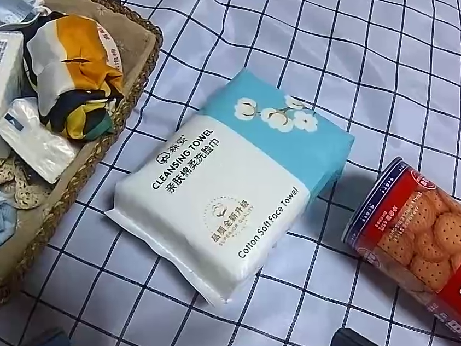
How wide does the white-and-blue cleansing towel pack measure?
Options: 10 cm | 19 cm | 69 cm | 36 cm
10 cm
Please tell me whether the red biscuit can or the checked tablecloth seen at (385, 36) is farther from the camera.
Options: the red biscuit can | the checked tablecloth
the checked tablecloth
